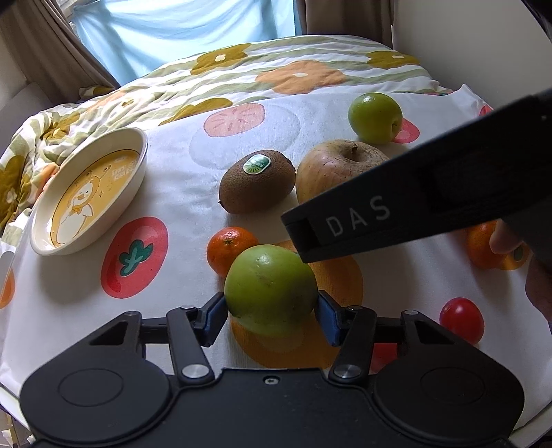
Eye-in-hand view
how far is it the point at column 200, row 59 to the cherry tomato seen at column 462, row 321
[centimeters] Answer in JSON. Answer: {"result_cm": 128.8}
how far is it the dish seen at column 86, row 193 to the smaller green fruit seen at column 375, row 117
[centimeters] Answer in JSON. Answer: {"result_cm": 34.9}
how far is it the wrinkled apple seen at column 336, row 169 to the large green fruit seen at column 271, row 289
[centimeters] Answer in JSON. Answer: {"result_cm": 8.0}
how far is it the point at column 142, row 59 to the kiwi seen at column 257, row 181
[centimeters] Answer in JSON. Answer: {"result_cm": 163.7}
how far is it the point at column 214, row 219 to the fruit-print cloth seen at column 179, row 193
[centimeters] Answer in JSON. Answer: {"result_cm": 5.6}
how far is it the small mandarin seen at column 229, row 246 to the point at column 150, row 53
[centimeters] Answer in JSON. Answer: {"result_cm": 164.9}
